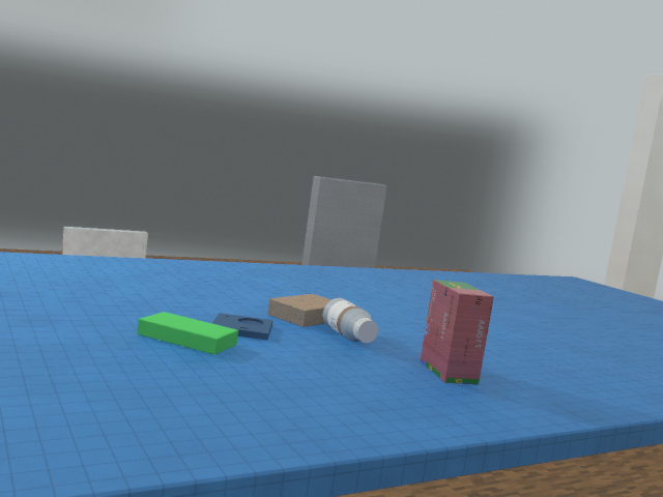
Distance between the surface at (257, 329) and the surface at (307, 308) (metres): 0.108 m
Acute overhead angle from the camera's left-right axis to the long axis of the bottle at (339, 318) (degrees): 64°
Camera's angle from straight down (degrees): 82°
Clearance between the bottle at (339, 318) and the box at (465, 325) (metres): 0.063 m
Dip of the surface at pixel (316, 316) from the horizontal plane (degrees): 90°
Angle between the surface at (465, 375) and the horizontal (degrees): 90°
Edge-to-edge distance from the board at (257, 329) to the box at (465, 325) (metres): 0.191 m
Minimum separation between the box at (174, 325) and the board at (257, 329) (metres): 0.022 m
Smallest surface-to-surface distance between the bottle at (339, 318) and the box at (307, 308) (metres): 0.013 m
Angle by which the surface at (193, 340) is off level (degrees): 90°
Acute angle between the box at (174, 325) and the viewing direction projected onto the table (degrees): 70°
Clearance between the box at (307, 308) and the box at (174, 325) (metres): 0.144 m
